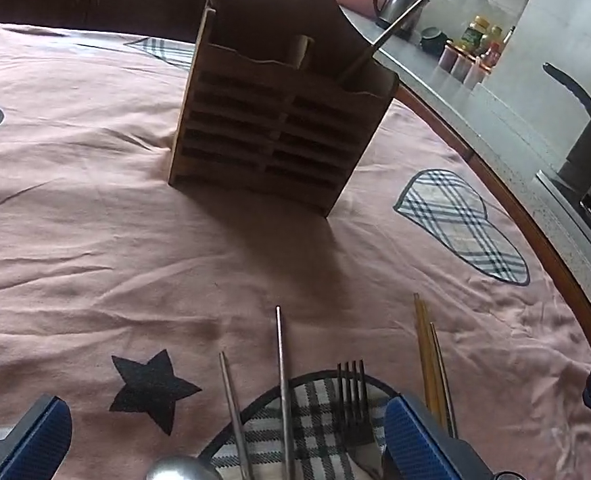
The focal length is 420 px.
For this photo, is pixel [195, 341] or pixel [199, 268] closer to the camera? Pretty sure it's pixel [195, 341].
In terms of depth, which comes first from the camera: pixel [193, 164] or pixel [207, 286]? Pixel [207, 286].
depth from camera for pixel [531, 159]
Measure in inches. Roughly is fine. That's 30 inches.
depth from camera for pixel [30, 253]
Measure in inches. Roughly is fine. I'd estimate 8 inches.
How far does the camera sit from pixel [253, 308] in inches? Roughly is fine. Roughly 10 inches.
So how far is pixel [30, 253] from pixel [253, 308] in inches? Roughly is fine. It comes to 6 inches.
